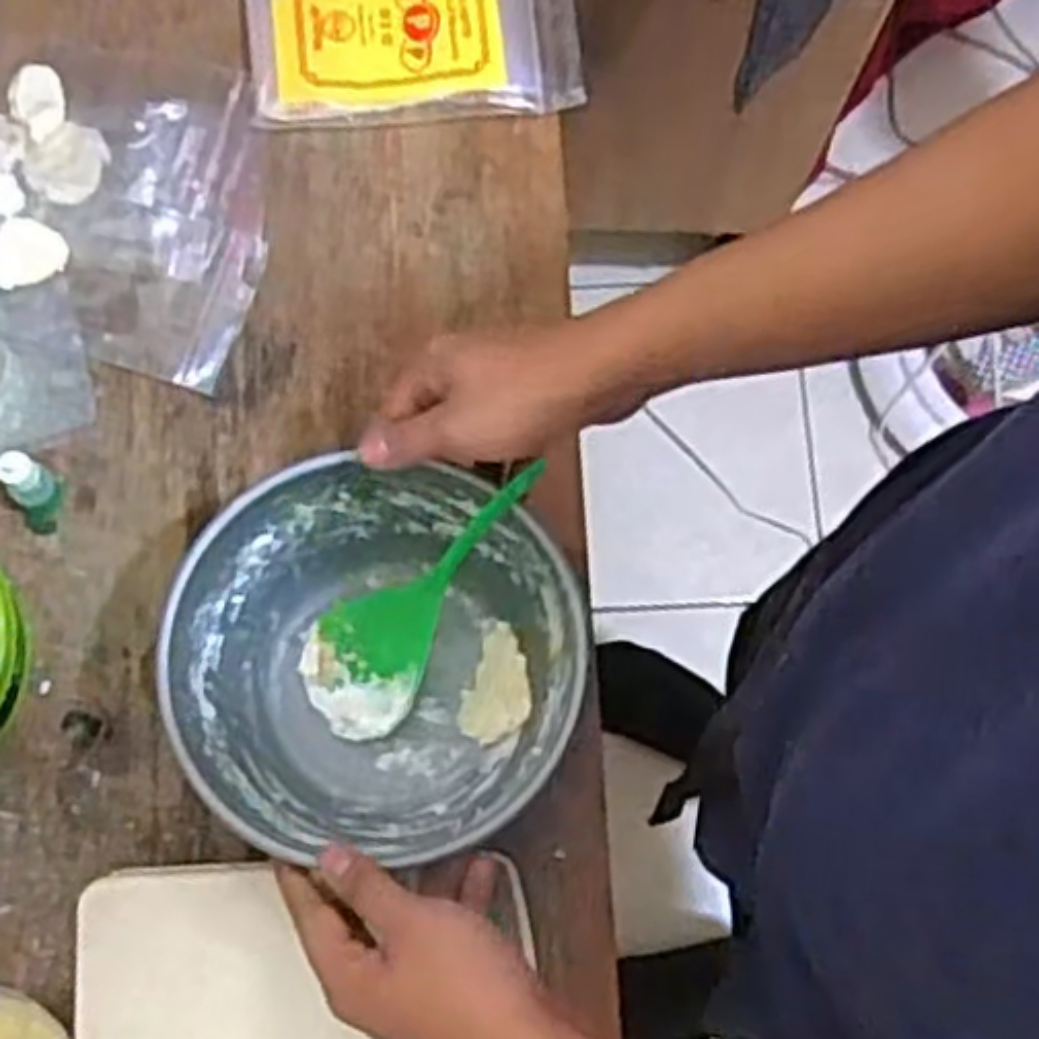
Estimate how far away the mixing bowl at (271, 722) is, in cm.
65.1
